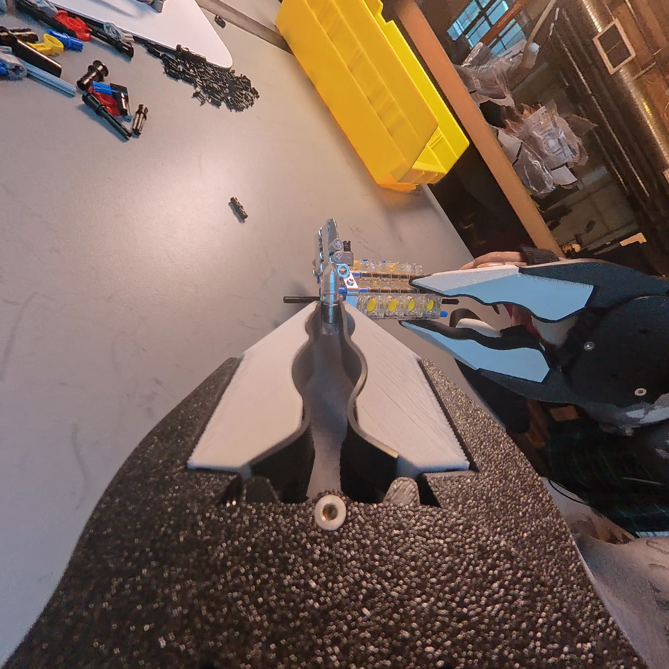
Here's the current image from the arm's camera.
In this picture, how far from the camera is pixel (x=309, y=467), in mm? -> 158mm
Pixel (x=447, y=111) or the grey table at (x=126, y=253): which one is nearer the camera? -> the grey table at (x=126, y=253)
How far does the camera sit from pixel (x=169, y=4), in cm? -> 23.9cm
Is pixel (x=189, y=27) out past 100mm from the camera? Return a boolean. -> true
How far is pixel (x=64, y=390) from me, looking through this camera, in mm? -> 105mm
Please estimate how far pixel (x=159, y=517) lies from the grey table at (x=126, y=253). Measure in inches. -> 5.3in
